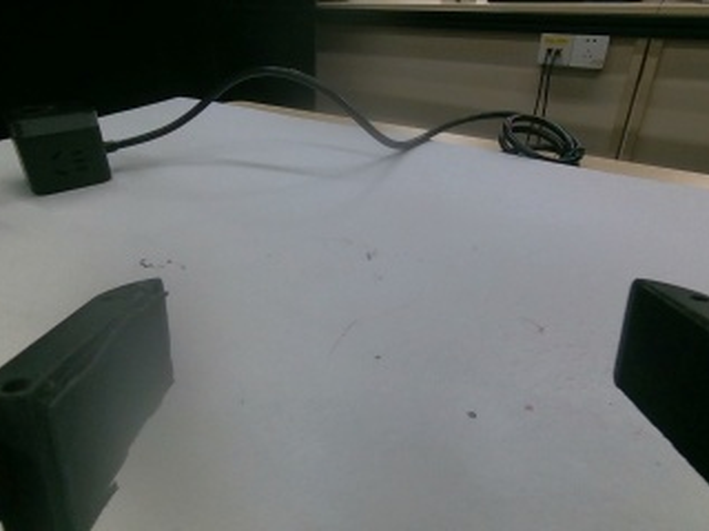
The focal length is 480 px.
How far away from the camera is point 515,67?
1408 millimetres

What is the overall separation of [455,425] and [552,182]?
26.3 cm

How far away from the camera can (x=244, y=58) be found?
3.817 ft

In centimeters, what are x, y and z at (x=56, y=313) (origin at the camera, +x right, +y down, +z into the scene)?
(-14.8, 2.4, 23.6)

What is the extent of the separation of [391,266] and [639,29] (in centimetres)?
133.2

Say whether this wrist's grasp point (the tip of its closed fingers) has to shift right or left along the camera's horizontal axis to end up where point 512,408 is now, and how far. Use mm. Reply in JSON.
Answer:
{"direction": "right", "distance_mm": 52}

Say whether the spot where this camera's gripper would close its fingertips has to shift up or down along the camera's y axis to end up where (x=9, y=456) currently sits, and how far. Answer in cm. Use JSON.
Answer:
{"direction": "down", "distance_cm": 1.7}

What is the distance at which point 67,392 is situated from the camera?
60 mm

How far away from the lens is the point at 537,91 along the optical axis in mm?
1403

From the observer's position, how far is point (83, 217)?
33.2 centimetres

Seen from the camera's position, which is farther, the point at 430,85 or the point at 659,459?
the point at 430,85

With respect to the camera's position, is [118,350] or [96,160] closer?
[118,350]

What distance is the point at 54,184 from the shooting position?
0.367 m

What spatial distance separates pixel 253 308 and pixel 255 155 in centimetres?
24.0

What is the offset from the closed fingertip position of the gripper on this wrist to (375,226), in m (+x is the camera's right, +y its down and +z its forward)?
(0.006, -0.032, 0.201)

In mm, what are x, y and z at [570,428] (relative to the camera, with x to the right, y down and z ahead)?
(77, 58, 172)

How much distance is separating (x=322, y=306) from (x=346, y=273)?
0.033 metres

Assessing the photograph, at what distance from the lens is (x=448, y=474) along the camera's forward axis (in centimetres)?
15.7

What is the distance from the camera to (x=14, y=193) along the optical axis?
37.2 centimetres

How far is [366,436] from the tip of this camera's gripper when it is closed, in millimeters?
79

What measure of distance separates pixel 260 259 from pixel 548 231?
0.180 m

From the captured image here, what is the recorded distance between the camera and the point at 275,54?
1.240m

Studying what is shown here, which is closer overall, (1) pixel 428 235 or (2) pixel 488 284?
(2) pixel 488 284

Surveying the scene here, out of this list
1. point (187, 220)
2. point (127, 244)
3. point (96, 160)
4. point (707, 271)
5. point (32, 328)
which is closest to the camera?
point (32, 328)

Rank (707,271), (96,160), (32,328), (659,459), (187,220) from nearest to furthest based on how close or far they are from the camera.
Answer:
(659,459), (32,328), (707,271), (187,220), (96,160)

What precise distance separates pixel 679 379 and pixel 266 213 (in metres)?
0.288

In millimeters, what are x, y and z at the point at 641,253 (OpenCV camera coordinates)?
(165, -7, 278)
